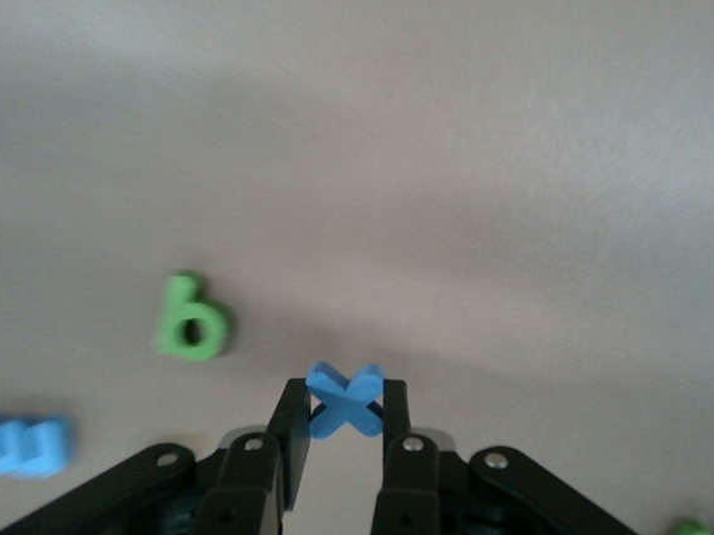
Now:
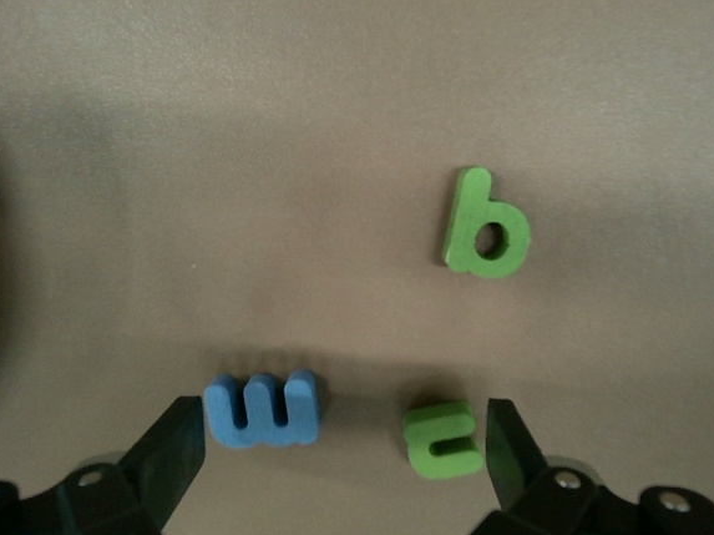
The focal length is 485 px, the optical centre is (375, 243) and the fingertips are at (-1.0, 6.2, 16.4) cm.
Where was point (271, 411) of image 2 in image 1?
[20, 450]
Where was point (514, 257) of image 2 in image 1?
[208, 347]
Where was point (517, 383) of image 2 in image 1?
[221, 441]
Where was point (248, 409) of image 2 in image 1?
[1, 446]
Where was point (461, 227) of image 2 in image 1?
[163, 321]
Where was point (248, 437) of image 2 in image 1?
out of view
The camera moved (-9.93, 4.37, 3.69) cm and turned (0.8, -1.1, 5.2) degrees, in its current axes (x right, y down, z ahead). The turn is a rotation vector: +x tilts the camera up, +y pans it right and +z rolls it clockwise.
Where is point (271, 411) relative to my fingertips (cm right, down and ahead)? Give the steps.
Same point in image 1: (20, 450)
Lens distortion: small
Corrected for the turn = (20, 450) rotated by (-0.8, 1.1, -5.2) degrees = (52, 486)
Disparity in x = 52 - 271 = -219 px
Pixels from centre = 52 - 375 = -323 px
Depth = (focal length * move right - pixels from centre * move ahead) / disparity = (485 * (-9.93) - (-323) * 3.69) / (-219) = (-4816.05 - (-1191.87)) / (-219) = -3624.18 / (-219) = 16.5 cm
Right of the camera = (x - centre x) * depth / focal length = (271 - 375) * 16.5 / 485 = -3.5 cm
Down from the camera = (y - centre y) * depth / focal length = (411 - 243) * 16.5 / 485 = 5.7 cm
Offset = (right, down, depth) - fingertips = (-3.5, 5.7, 16.5) - (-1.0, 6.2, 16.4) = (-2.5, -0.5, 0.1) cm
Between the fingers? maybe
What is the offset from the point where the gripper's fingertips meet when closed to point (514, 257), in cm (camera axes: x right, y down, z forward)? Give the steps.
Same point in image 1: (208, 347)
Lens distortion: small
Corrected for the turn = (208, 347) rotated by (-0.8, 1.1, -5.2) degrees = (228, 368)
Disparity in x = 228 - 514 = -286 px
Pixels from centre = 228 - 375 = -147 px
Depth = (focal length * move right - pixels from centre * move ahead) / disparity = (485 * (-9.93) - (-147) * 3.69) / (-286) = (-4816.05 - (-542.43)) / (-286) = -4273.62 / (-286) = 14.9 cm
Right of the camera = (x - centre x) * depth / focal length = (514 - 375) * 14.9 / 485 = 4.3 cm
Down from the camera = (y - centre y) * depth / focal length = (257 - 243) * 14.9 / 485 = 0.4 cm
Offset = (right, down, depth) - fingertips = (4.3, 0.4, 14.9) - (-1.0, 6.2, 16.4) = (5.3, -5.8, -1.5) cm
Between the fingers? no
